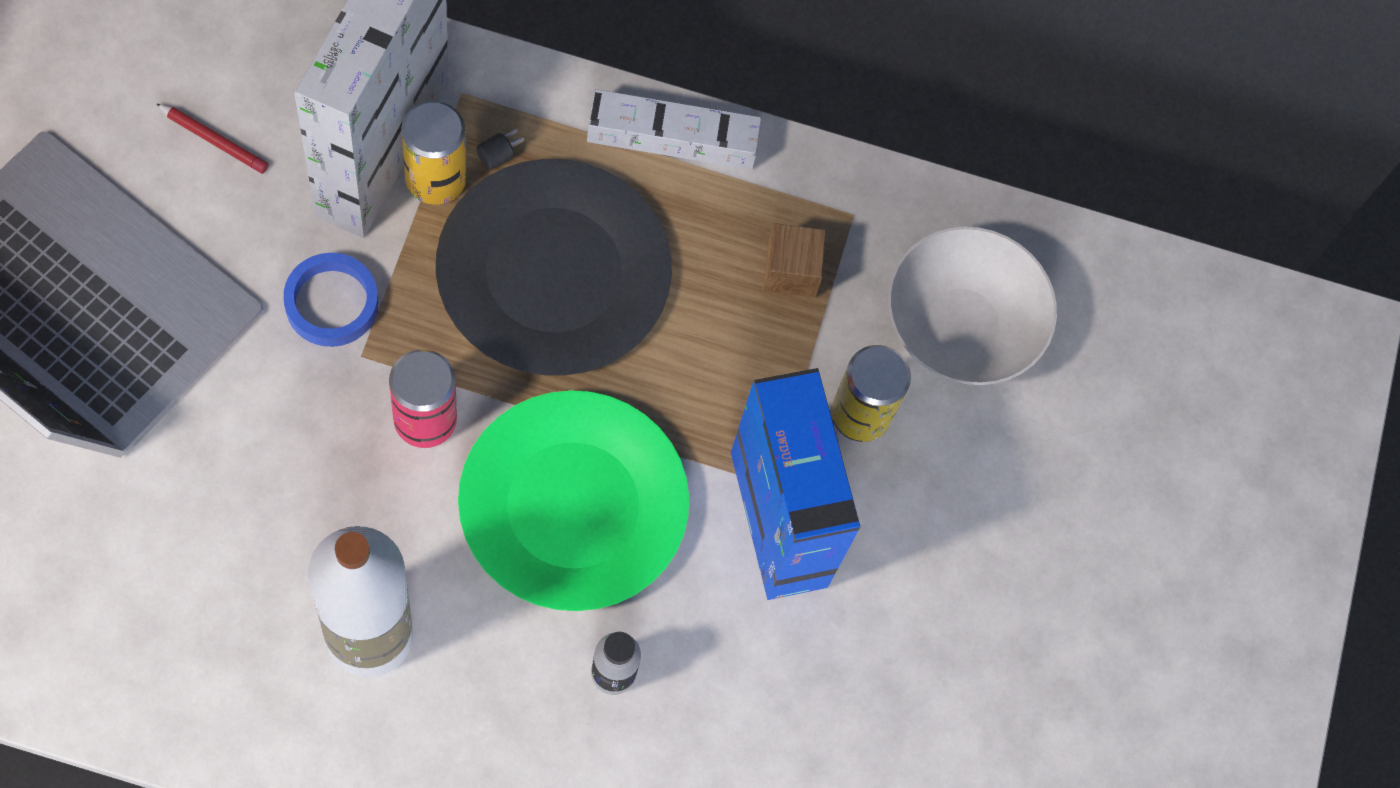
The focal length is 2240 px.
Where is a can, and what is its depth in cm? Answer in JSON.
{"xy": [423, 398], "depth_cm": 222.6}
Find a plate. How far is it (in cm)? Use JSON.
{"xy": [573, 500], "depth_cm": 232.5}
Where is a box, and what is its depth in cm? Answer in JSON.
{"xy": [367, 102], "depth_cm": 219.0}
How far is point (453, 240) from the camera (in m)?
2.404
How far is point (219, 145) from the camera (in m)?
2.422
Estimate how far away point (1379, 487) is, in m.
3.394
